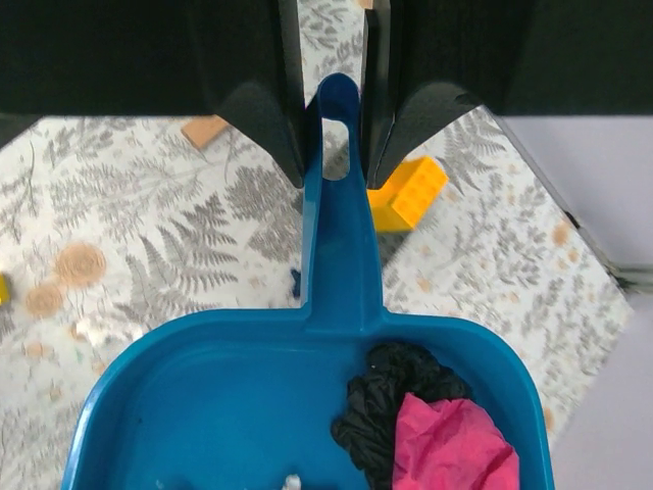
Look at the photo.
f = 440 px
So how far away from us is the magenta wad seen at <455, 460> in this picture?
11.3 cm
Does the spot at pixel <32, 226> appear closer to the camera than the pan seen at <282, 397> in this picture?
no
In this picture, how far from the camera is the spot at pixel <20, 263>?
37.4 cm
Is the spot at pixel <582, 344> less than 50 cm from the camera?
no
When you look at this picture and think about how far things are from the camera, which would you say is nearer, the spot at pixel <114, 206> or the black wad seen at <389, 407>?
the black wad seen at <389, 407>
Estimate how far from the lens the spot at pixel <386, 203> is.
40.2 cm
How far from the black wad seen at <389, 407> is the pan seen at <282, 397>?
3.0 cm
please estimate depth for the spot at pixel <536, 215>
59.8 cm
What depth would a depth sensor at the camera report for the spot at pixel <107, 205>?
40.1 cm
